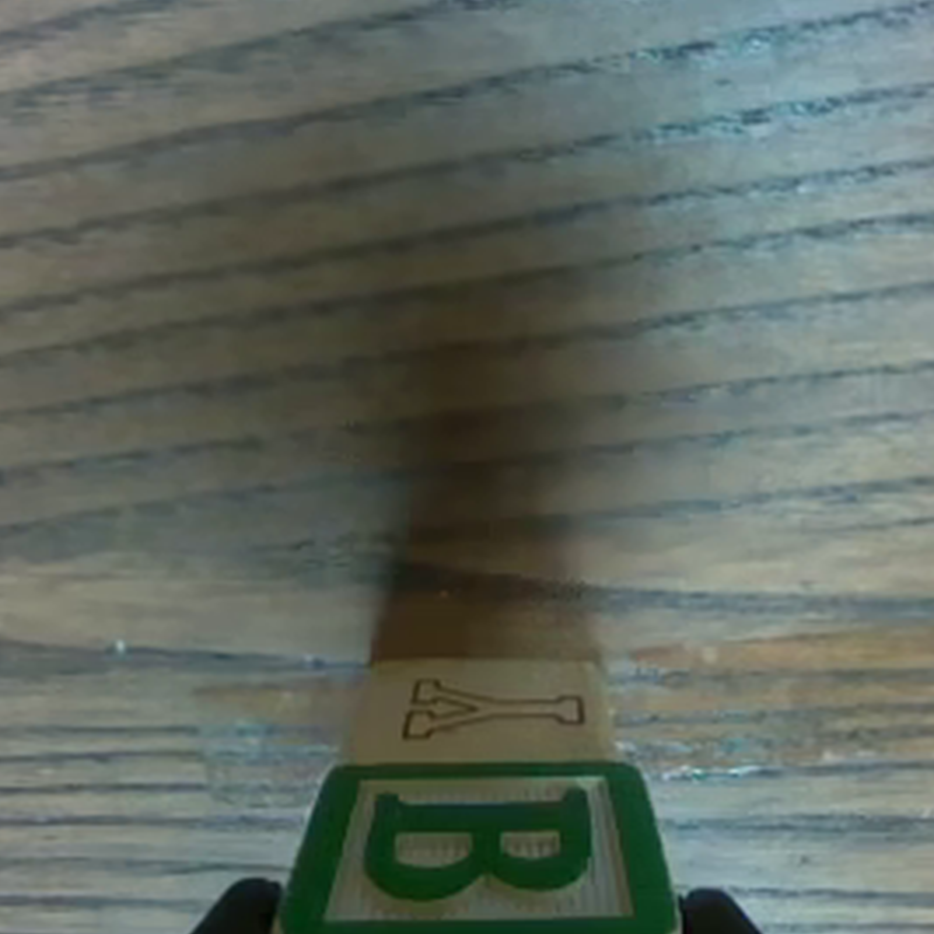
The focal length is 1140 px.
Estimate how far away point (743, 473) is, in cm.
13.8
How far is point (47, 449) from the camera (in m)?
0.138
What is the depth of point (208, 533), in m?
0.140
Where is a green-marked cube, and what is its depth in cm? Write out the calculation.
Pixel: (460, 851)
Edges: (298, 857), (658, 852)
Span in the image = sqrt((658 - 298)^2 + (857 - 852)^2) = 360 px
True span: about 2.9 cm
Depth = focal length * true span / span in the image = 1140 * 2.9 / 360 = 9.2 cm
